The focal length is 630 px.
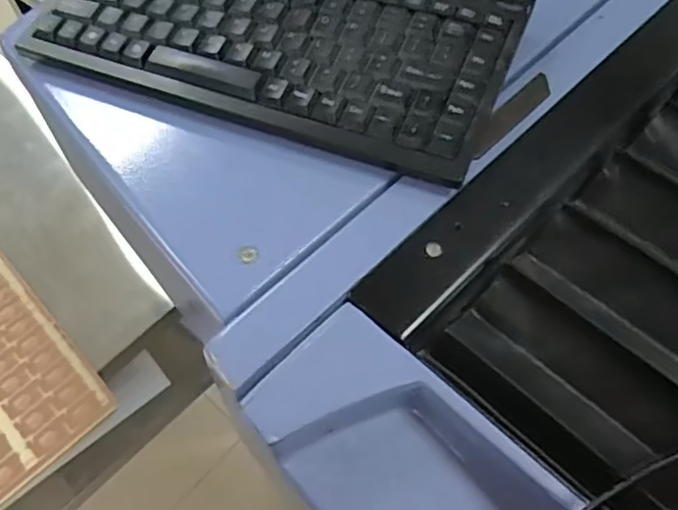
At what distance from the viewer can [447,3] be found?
1.266 ft

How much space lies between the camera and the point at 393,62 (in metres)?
0.367

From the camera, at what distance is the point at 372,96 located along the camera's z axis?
14.05 inches

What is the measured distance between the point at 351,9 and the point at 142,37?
131 millimetres

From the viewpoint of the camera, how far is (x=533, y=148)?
1.184 feet

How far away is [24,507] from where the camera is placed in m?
0.711

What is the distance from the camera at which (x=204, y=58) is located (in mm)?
375

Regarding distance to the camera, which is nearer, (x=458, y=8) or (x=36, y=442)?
(x=458, y=8)

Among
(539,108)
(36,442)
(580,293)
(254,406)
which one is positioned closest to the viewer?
(254,406)

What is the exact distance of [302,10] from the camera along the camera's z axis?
389mm

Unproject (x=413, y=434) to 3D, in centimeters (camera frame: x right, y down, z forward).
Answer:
(3.5, 8.6, 30.3)

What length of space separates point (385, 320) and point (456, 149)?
0.332ft

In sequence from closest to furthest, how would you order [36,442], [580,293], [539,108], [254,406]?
[254,406]
[580,293]
[539,108]
[36,442]

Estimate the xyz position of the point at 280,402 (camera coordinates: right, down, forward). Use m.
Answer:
(-0.028, 0.069, 0.290)

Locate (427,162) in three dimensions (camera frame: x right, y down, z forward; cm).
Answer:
(4.7, -5.0, 34.1)

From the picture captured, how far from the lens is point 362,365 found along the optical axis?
30.0cm

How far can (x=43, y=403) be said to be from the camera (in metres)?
0.566

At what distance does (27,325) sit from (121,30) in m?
0.354

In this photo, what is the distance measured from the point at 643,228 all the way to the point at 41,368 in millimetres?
523

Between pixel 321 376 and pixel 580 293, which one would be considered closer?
pixel 321 376

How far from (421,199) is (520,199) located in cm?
5.2

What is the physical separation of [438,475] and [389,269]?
0.333ft

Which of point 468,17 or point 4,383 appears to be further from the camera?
point 4,383
